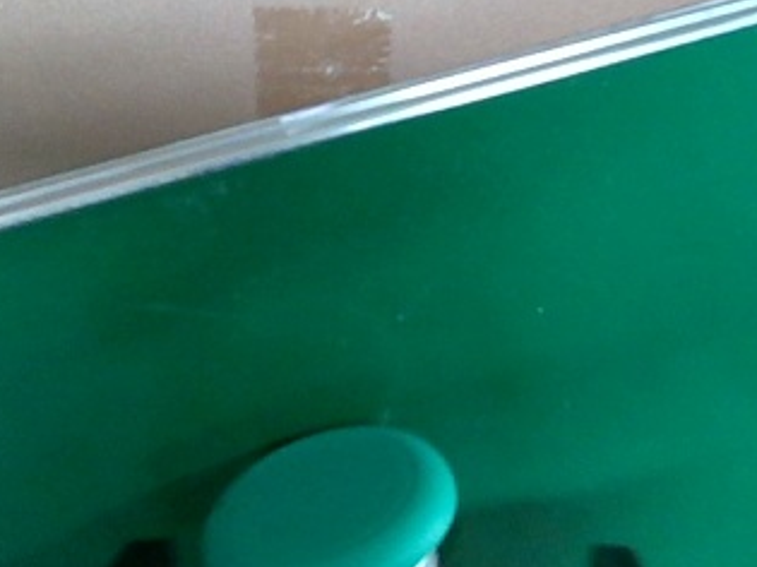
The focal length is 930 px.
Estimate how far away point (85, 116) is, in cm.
19.7
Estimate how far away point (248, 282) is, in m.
0.143
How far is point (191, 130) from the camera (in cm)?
20.3
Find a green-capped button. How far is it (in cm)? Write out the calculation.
Pixel: (318, 532)
Edges: (207, 564), (453, 482)
Apparent span = sqrt((453 - 207)^2 + (564 - 482)^2) = 259 px
Real span: about 3.8 cm
Depth = focal length * real span / apparent span = 930 * 3.8 / 259 = 13.6 cm
